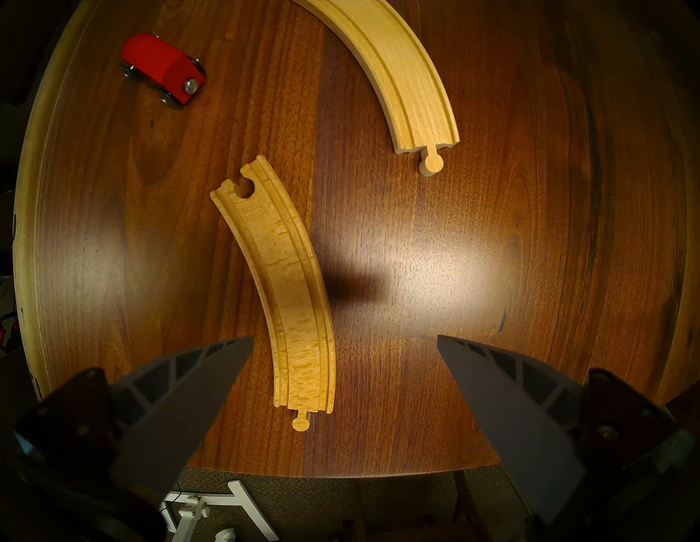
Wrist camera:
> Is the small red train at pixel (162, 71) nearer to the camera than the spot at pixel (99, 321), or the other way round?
small red train at pixel (162, 71)
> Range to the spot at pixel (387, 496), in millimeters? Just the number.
1093
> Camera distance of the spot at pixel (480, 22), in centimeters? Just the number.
15.7
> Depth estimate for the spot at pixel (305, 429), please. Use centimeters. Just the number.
17.3
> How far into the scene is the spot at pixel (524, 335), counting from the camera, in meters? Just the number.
0.188
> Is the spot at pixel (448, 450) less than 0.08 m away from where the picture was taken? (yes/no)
no
